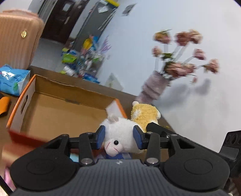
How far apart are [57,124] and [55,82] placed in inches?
5.57

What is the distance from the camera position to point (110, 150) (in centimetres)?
12.8

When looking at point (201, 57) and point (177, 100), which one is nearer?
point (201, 57)

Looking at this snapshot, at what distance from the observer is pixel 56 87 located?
0.34m

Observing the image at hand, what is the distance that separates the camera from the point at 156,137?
0.302ft

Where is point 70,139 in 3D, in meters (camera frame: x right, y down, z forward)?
(-0.046, 0.035, 0.092)

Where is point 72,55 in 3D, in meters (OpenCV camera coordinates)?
(-1.147, -1.082, 2.367)

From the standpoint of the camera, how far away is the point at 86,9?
3120mm

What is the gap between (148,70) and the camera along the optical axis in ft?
3.44

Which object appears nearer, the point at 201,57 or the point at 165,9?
the point at 201,57

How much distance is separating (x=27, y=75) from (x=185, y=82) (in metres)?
0.89

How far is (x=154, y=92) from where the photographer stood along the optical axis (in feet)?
2.11

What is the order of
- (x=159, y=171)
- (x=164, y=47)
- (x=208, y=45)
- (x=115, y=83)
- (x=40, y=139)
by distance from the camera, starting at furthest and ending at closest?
(x=115, y=83) → (x=164, y=47) → (x=208, y=45) → (x=40, y=139) → (x=159, y=171)

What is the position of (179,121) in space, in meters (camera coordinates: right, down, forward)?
(0.409, 0.143, 0.696)

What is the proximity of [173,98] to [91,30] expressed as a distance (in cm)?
264.0

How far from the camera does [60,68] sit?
211.2 cm

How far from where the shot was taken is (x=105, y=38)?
7.210 feet

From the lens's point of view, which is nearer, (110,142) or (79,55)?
(110,142)

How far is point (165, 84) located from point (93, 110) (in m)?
0.43

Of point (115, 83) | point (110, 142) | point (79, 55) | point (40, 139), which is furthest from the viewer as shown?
point (79, 55)

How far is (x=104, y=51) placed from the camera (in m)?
2.03

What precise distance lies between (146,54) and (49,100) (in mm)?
1047

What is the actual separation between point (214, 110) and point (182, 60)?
1.475ft
